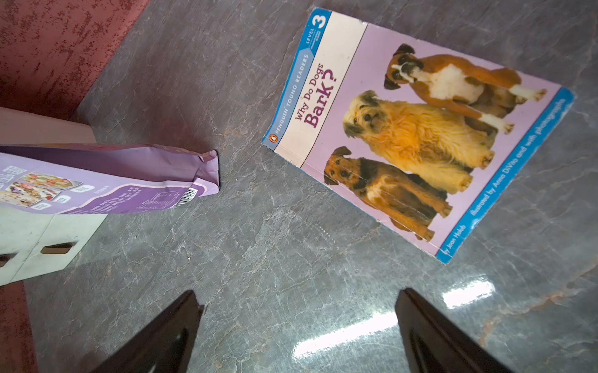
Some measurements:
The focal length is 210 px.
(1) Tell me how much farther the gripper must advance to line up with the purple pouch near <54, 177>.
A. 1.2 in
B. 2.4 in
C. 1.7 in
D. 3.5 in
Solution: D
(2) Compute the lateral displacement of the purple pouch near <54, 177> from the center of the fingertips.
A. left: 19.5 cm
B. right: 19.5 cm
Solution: A
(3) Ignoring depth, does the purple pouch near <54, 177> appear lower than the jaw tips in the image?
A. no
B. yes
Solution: A
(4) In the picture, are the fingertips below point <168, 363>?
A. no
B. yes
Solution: A
